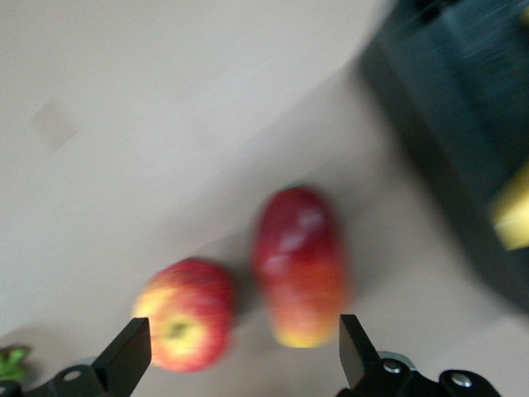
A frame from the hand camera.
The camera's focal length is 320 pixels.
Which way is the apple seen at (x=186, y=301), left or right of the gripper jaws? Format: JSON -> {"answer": "left"}
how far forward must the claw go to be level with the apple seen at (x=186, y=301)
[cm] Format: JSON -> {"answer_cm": 5.3}
